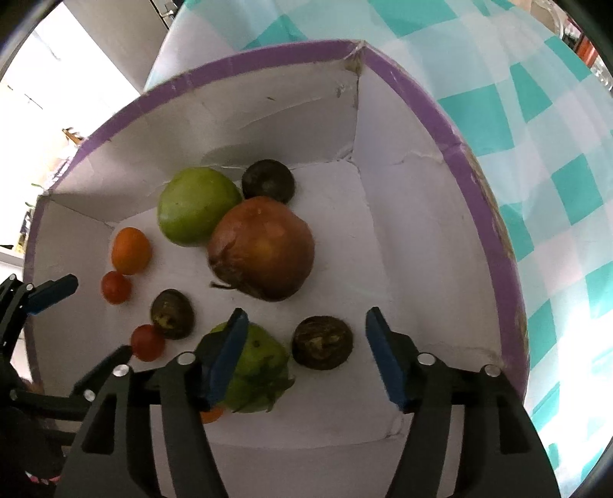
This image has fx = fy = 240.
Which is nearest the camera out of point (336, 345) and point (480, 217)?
point (480, 217)
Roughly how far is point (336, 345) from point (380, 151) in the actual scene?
4.6 inches
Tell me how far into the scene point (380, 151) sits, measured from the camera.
4.8 inches
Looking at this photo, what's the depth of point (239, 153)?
6.5 inches
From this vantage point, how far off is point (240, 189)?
7.2 inches
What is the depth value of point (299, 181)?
7.2 inches
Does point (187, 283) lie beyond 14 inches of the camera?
no
